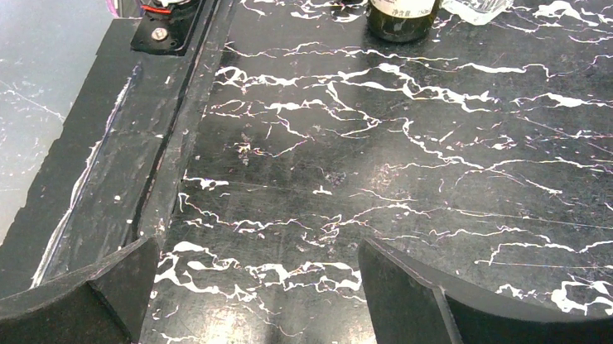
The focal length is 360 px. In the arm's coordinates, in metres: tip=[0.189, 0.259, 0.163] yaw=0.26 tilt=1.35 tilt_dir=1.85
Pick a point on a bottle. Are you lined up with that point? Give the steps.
Bottle: at (402, 15)
Going straight down, the gripper lands at: (276, 308)
Gap right in the picture ≈ 0.138 m
Gap up in the picture ≈ 0.275 m
Picture right, in the arm's axes = (cos(yaw), sin(yaw)) = (cos(0.26), sin(0.26)) = (0.966, 0.257)
Picture up, in the arm's axes = (-sin(yaw), cos(yaw)) = (-0.257, 0.966)
Move = gap right * picture right + gap up * picture up = 0.138 * (0.966, 0.257) + 0.275 * (-0.257, 0.966) = (0.063, 0.301) m
Goal = tip + move = (0.189, 0.259) + (0.063, 0.301) = (0.252, 0.560) m
Length of the move = sqrt(0.063^2 + 0.301^2) = 0.308 m
Lined up (within 0.02 m)? 0.308 >= 0.02, so no
